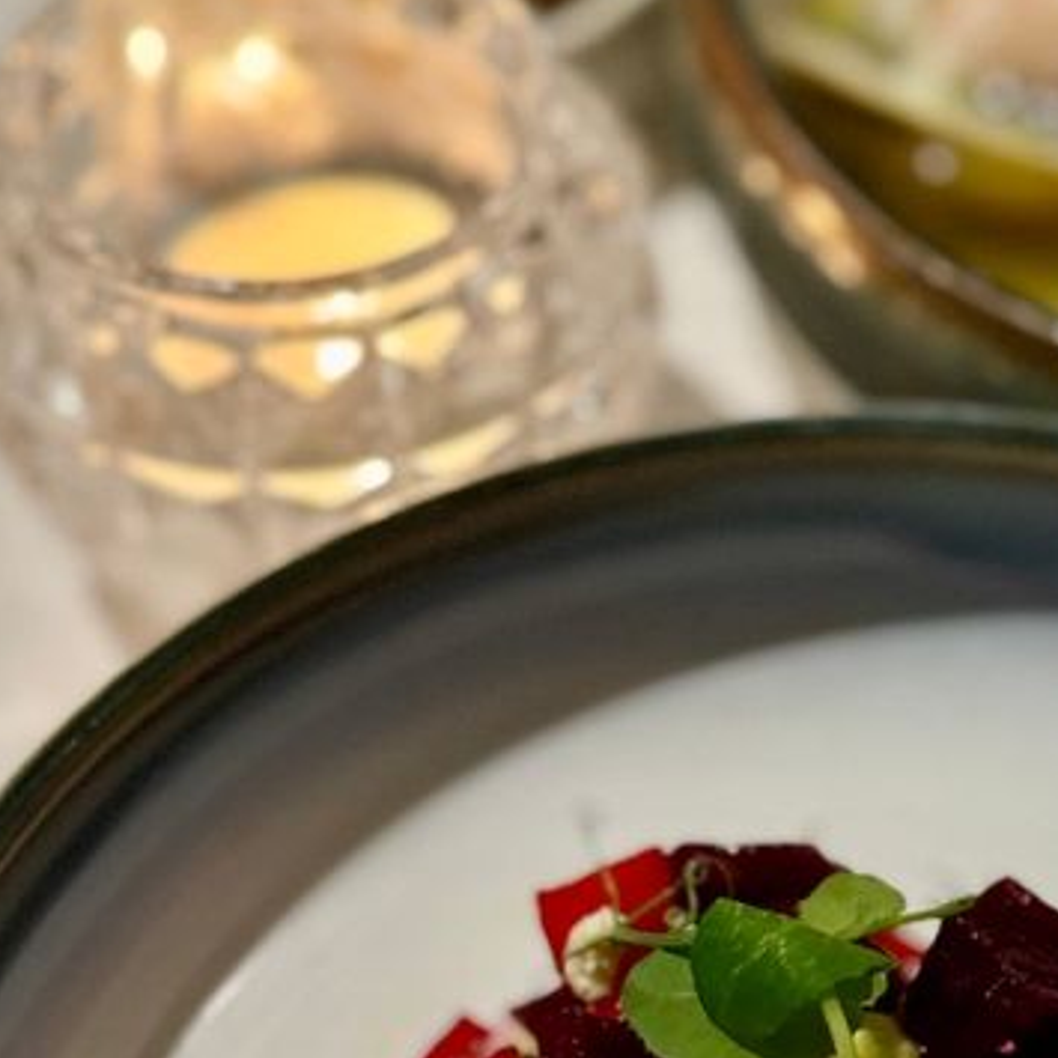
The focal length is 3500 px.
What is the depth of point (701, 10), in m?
0.470
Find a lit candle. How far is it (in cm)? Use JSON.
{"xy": [308, 254], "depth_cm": 45.7}
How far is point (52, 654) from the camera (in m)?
0.446
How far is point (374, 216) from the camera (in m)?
0.463
